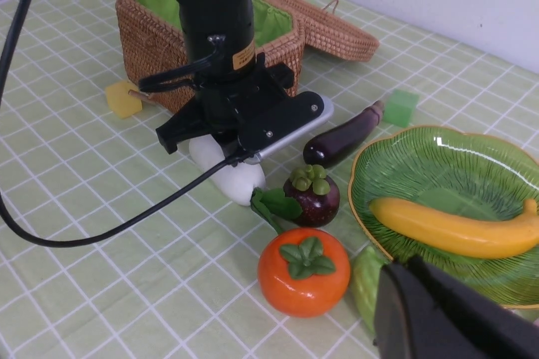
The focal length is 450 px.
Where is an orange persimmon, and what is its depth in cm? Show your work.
Pixel: (305, 265)
Opposite edges: (257, 272), (350, 272)
Size in the image = 350 − 257 = 93 px
True size ≈ 8.4 cm
Depth = focal length × true size / size in the image = 450 × 8.4 / 93 = 40.6 cm
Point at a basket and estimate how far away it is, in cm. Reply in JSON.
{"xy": [153, 53], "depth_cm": 58.0}
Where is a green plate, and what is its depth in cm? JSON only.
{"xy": [466, 175], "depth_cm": 55.6}
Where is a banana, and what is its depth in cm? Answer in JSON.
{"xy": [469, 237], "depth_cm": 45.2}
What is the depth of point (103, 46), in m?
0.764
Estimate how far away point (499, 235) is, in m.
0.450
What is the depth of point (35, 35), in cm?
78.7
